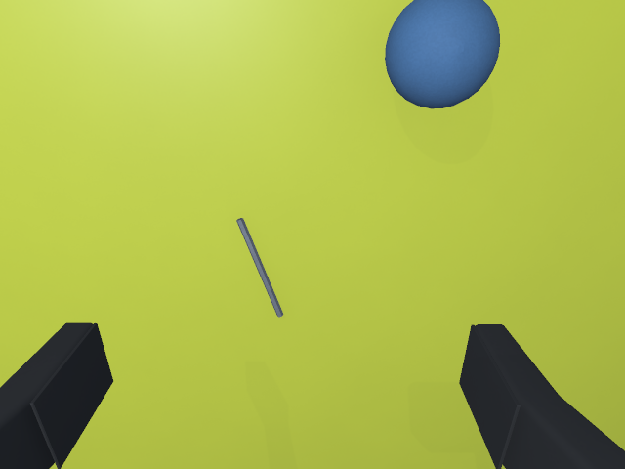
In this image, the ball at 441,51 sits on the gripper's right.
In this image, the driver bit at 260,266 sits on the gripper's left.
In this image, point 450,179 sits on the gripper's right.
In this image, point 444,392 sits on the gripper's right.
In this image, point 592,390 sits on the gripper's right.
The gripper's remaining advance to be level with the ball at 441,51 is 5.0 centimetres.
